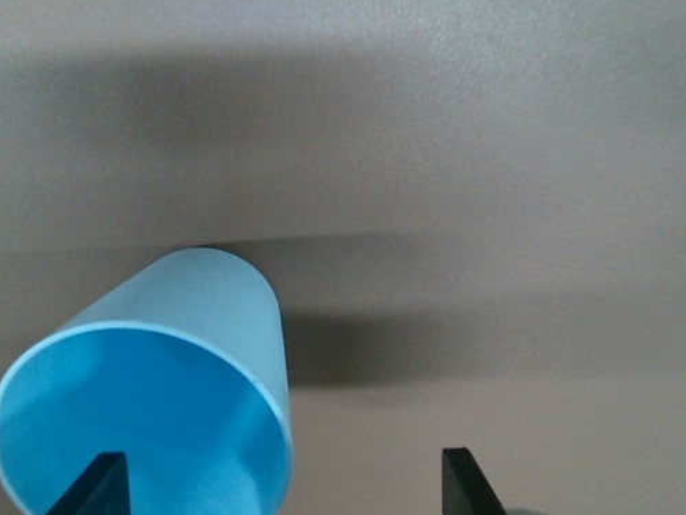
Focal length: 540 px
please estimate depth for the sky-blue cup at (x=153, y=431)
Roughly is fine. Maybe 0.18 metres.
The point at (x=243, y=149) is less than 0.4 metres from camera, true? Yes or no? yes
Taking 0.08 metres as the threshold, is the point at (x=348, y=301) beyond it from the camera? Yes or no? yes
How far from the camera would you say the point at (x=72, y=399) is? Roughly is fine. Depth: 0.16 metres.
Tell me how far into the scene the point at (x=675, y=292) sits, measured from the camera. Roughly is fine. 0.21 metres or so.
